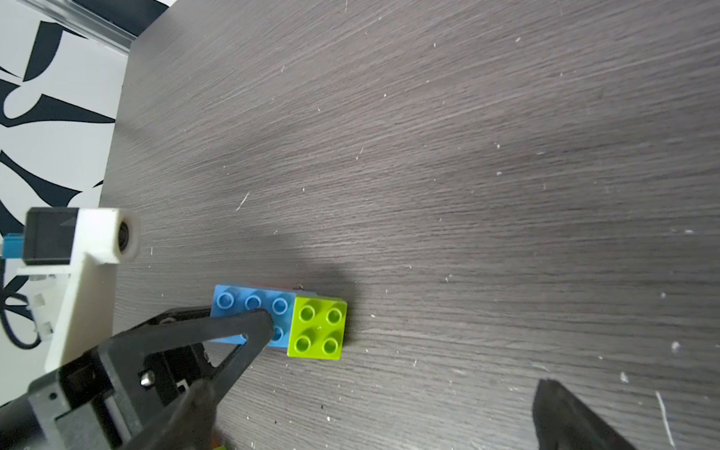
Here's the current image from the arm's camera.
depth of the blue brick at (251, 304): 8.3in
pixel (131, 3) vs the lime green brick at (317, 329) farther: pixel (131, 3)
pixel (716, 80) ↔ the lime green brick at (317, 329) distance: 8.6in
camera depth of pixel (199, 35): 18.9in
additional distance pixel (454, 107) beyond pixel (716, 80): 3.0in
